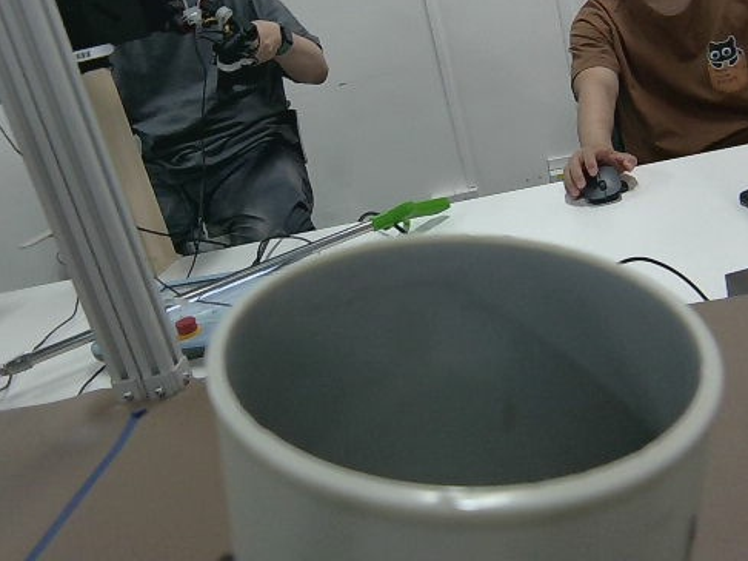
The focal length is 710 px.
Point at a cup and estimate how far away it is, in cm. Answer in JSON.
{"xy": [451, 398], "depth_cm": 16.1}
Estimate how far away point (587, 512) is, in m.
0.091
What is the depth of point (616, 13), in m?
1.583
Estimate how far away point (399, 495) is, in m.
0.090
